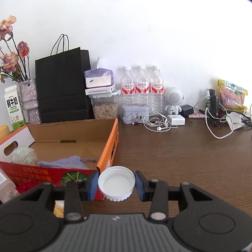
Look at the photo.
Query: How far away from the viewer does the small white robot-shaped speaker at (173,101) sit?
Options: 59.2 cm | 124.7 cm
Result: 59.2 cm
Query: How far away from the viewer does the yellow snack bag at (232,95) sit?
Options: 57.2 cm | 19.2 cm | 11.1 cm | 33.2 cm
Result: 57.2 cm
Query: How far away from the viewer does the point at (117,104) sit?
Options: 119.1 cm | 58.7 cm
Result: 58.7 cm
